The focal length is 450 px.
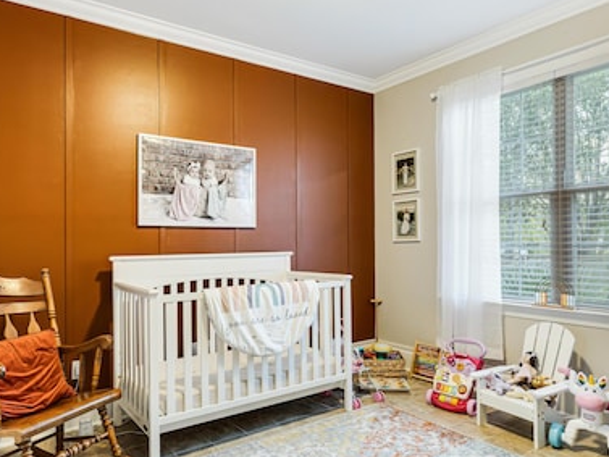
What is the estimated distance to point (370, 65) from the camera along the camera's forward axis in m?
3.90

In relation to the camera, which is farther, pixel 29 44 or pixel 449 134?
pixel 449 134

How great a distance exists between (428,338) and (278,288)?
67.9 inches

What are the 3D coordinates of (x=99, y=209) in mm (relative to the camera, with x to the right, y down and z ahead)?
(-1298, -118, 2781)

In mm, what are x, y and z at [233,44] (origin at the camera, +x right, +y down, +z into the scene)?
(-533, -1352, 3359)

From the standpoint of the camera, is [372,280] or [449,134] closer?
[449,134]

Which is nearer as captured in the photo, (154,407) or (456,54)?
(154,407)

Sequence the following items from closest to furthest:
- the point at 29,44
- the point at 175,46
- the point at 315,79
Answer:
the point at 29,44 → the point at 175,46 → the point at 315,79

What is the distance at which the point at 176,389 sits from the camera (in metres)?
2.38

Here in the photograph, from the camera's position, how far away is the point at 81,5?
8.94 ft

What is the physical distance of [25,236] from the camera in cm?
252

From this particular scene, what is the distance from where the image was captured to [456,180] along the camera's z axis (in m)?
3.47

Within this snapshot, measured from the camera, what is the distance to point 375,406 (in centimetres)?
303

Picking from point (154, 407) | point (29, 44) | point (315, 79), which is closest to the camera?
point (154, 407)

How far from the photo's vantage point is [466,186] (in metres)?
3.42

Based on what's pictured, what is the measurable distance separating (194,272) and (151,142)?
919 millimetres

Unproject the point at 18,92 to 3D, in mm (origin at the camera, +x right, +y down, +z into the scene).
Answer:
(-1642, -773, 2538)

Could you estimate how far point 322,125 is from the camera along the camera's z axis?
3.95 meters

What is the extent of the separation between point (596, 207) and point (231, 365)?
244 centimetres

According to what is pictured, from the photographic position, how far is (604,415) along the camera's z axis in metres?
2.44

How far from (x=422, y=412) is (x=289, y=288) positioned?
123cm

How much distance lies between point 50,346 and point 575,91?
3430 millimetres

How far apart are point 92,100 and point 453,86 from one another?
259cm
